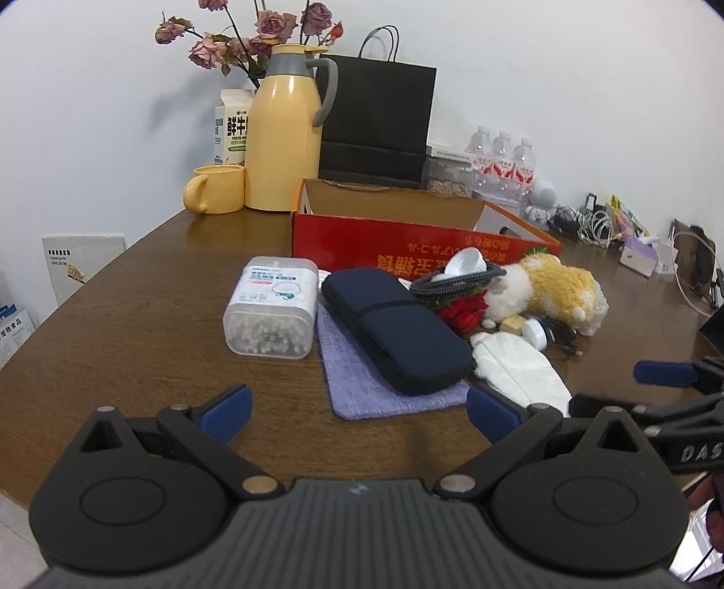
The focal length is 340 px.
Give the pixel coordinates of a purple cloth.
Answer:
(357, 390)

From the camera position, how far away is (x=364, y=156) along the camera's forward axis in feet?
2.205

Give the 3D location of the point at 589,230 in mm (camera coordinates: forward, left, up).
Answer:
(794, -657, 206)

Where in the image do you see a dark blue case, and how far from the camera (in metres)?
(393,326), 0.238 metres

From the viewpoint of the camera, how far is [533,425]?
0.081 meters

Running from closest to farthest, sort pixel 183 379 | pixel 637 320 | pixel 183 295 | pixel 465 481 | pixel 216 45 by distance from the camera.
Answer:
pixel 465 481 → pixel 183 379 → pixel 183 295 → pixel 637 320 → pixel 216 45

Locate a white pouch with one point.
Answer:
(516, 366)

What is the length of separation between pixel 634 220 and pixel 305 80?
104.3cm

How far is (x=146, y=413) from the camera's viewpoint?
0.172 metres

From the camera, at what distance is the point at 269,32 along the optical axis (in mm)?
453

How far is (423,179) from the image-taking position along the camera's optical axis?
0.714 metres

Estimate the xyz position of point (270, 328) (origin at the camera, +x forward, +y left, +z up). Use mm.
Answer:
(227, 62, -17)

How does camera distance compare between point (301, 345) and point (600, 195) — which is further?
point (600, 195)

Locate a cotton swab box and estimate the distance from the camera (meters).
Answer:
[271,313], 0.224 meters

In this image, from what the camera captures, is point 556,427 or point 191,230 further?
point 191,230

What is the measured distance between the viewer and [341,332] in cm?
26.2

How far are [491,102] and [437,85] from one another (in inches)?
5.79

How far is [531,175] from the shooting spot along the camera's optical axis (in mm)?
750

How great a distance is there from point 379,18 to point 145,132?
0.672 metres

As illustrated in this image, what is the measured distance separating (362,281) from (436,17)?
771 mm

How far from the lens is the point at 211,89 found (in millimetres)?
663

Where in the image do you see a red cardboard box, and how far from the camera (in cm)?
(406, 245), 34.3 cm

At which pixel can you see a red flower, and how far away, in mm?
[467,313], 271 mm
